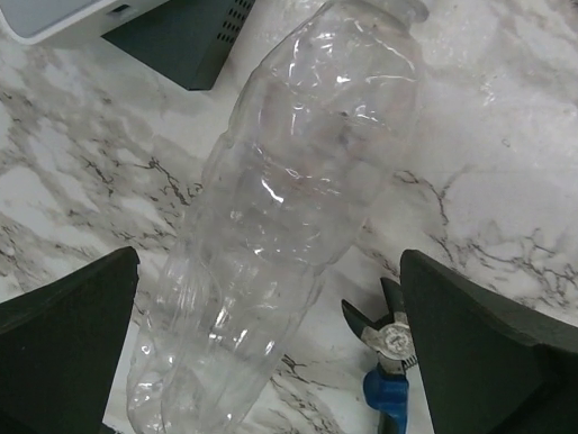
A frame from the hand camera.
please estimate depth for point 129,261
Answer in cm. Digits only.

14.4

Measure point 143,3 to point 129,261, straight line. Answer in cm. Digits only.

9.1

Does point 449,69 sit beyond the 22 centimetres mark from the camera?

Nope.

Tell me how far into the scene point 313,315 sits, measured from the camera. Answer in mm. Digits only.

213

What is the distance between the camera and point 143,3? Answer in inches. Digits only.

6.1

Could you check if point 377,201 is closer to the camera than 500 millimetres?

Yep.

